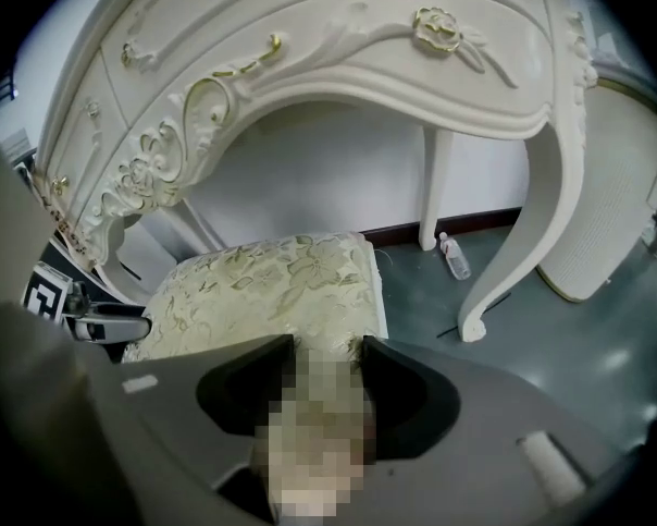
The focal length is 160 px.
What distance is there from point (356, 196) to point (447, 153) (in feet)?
1.057

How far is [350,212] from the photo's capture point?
607mm

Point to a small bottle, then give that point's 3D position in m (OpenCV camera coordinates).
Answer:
(455,258), at (0.497, -0.013, 0.551)

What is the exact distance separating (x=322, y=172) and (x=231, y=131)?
44.8 centimetres

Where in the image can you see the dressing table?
[339, 62]

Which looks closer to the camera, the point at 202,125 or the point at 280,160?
the point at 202,125

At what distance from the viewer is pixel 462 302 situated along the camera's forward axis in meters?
0.463

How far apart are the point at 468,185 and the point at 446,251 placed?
0.275 metres

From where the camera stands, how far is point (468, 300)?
318 mm

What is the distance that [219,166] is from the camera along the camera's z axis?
1.474 feet

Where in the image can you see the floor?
(590,344)

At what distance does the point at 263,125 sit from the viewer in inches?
14.56

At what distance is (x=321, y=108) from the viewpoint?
0.341 m

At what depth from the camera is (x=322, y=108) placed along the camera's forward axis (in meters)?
0.341

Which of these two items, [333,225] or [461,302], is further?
[333,225]

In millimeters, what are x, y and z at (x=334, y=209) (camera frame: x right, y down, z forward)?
(22, -200, 597)

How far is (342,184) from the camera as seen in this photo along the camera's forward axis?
52.3cm

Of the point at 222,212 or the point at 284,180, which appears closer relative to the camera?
the point at 284,180

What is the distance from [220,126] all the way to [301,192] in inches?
19.11

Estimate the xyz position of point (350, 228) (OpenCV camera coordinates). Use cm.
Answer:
(9.2, -14.3, 66.2)
